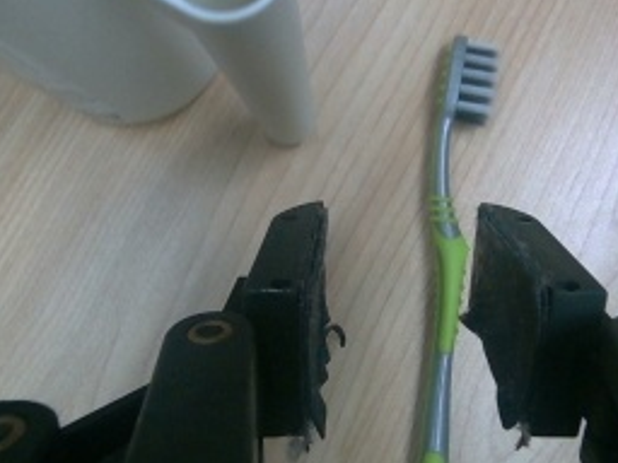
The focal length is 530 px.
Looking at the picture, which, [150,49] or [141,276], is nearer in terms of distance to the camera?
[150,49]

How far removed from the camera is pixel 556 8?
0.18m

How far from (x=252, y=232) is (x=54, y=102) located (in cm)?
8.6

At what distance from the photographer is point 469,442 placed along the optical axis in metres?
0.17

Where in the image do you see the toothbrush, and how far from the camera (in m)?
(440, 302), 0.169 m

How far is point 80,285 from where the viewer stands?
0.19 metres

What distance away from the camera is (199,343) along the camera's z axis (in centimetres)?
7.2

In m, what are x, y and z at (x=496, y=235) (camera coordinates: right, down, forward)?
(0.035, 0.001, 0.094)

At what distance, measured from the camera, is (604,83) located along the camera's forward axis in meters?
0.17

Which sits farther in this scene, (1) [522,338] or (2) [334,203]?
(2) [334,203]

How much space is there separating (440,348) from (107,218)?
0.12 m

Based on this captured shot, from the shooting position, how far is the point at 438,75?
181 millimetres

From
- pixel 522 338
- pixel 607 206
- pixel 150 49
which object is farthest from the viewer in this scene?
pixel 607 206

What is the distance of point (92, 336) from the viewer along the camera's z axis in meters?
0.18

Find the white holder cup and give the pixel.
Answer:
(119, 27)

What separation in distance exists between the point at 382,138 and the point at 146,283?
0.10m

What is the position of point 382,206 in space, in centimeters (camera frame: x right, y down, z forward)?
(2.6, -0.9, 17.9)

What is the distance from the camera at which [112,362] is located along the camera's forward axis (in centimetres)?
18.3

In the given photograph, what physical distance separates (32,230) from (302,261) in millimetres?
141
